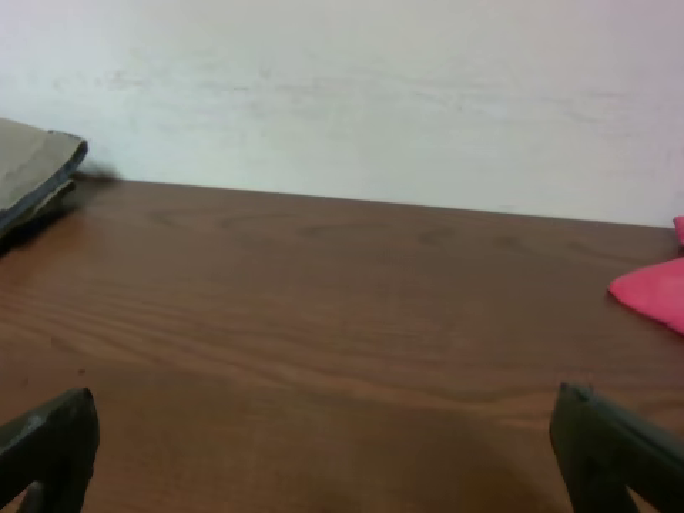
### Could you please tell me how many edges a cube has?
A cube has 12 edges.

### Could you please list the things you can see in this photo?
Wooden surface, pale wall, grey-beige cloth-like item, pink item, dark gripper fingers

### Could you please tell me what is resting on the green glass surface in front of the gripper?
The surface is actually brown and looks like wood, with a pink item and a greyish cloth-like item at its sides.

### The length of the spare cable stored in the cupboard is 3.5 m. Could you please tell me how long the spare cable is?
The spare cable is 3.5 m long.

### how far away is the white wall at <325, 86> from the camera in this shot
0.54 metres

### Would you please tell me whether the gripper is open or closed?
It is open.

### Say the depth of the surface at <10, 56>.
0.59 metres

